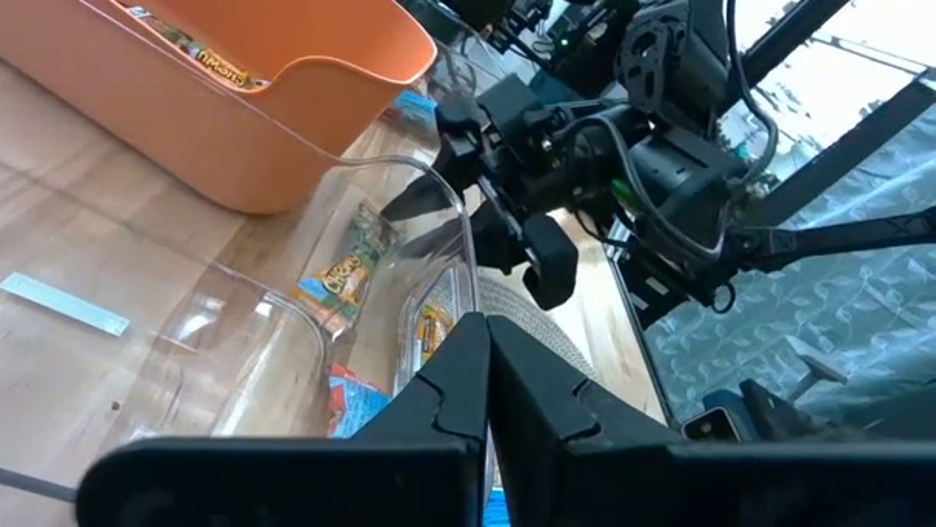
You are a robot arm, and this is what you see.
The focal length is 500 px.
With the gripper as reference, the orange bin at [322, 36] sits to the left.
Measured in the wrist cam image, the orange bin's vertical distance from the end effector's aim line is 83 mm up.
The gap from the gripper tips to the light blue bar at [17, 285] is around 187 mm.
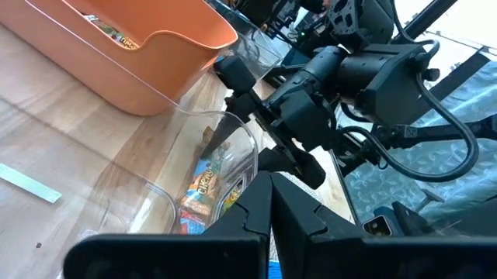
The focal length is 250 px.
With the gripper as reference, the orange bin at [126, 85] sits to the left.
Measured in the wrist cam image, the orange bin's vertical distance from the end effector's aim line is 23 mm up.
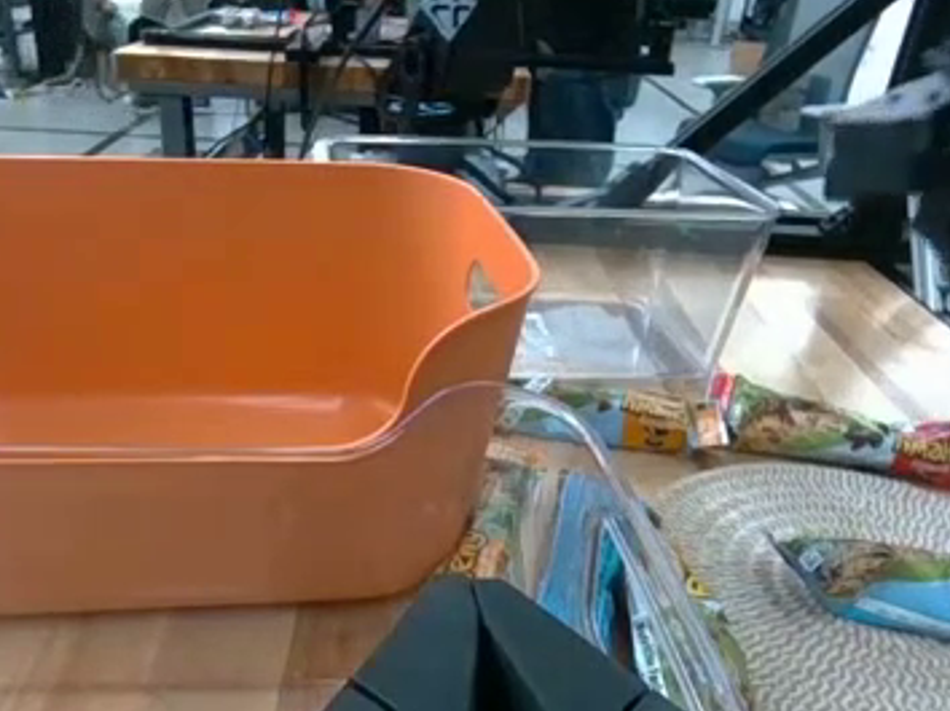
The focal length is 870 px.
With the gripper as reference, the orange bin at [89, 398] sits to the left.
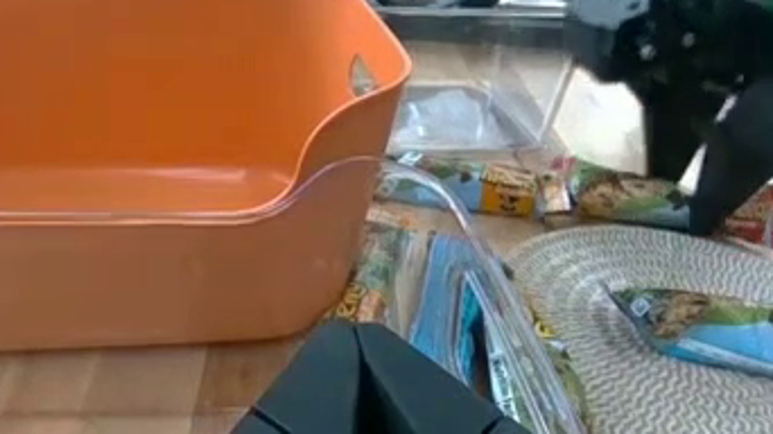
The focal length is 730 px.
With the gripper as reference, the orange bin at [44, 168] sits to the left.
